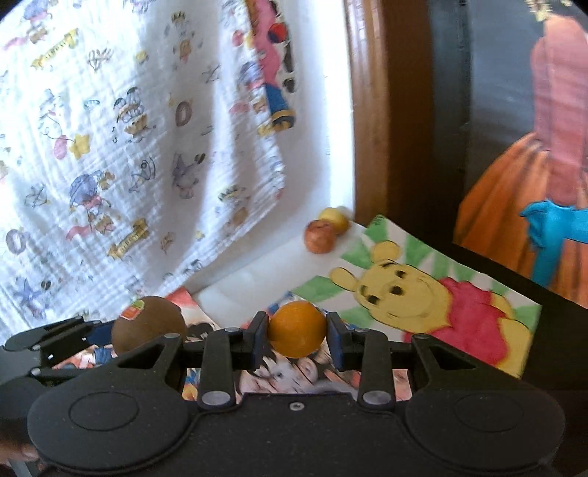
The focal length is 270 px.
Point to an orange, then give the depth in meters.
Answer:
(296, 329), 0.127 meters

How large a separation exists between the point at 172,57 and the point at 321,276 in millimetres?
419

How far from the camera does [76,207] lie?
0.840ft

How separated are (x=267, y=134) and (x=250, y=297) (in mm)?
270

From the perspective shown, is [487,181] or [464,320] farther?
[487,181]

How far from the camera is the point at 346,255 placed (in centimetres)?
51.7

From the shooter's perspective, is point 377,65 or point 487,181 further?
point 487,181

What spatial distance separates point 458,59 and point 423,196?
1.180 feet

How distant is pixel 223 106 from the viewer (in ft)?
1.142

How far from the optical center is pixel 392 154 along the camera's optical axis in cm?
47.3

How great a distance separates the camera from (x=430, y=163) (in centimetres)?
60.2

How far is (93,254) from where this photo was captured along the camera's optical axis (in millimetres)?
292

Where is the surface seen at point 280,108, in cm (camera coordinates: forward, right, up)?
(43.6, -2.8, 25.5)

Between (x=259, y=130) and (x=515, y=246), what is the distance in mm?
621

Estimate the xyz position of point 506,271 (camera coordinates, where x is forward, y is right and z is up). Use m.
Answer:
(0.552, 0.535, -0.048)

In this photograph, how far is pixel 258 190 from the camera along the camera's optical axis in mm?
448

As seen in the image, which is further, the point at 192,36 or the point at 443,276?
the point at 443,276

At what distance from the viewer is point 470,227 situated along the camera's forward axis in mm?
593
